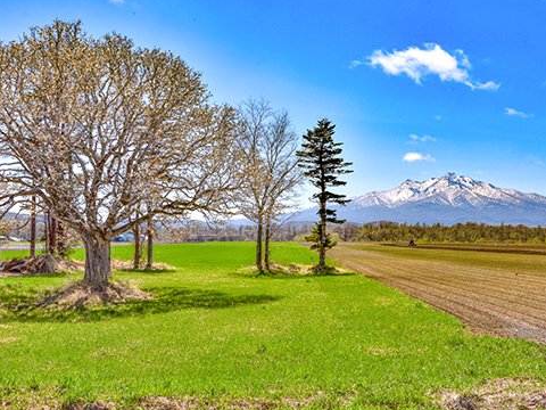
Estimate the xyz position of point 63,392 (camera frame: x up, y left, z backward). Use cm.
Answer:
(-367, 411, -932)

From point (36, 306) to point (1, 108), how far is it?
10.2m

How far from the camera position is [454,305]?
25.6 meters

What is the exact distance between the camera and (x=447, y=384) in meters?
9.69

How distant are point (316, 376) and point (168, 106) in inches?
775

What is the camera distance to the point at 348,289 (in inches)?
1314

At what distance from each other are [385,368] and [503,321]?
448 inches

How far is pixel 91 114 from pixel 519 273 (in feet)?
145

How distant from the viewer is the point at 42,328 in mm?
18323

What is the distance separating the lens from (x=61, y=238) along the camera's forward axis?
136 feet

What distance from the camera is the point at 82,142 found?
25172 millimetres

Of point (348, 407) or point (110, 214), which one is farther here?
point (110, 214)

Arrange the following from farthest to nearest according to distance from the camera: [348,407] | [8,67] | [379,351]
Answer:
1. [8,67]
2. [379,351]
3. [348,407]

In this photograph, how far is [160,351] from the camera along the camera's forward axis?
1410cm

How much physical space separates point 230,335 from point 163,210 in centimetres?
1306

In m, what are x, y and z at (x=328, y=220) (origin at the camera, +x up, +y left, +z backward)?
(-1.67, -6.01, -50.92)

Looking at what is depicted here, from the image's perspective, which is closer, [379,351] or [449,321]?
[379,351]

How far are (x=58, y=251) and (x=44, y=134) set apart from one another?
102ft

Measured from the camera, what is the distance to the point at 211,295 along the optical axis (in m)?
29.4

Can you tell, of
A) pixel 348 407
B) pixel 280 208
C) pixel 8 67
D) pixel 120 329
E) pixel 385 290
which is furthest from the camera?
pixel 280 208

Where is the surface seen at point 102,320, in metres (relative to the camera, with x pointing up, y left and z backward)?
(-4.98, 7.32, -20.47)

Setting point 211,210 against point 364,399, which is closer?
point 364,399

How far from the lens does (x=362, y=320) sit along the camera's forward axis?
19873 millimetres
